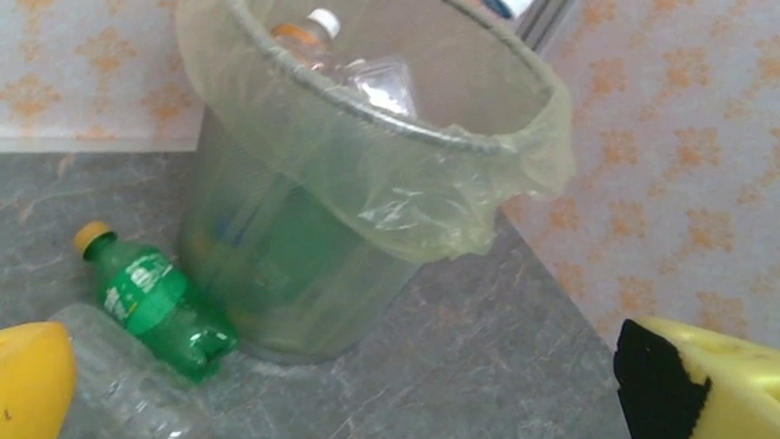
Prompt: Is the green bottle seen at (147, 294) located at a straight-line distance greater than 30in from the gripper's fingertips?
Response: no

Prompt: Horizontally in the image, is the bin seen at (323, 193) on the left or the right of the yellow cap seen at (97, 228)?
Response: right

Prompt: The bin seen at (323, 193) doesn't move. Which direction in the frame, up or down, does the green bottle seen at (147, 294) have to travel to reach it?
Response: up

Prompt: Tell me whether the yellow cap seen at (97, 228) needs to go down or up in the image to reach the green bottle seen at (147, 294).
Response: down

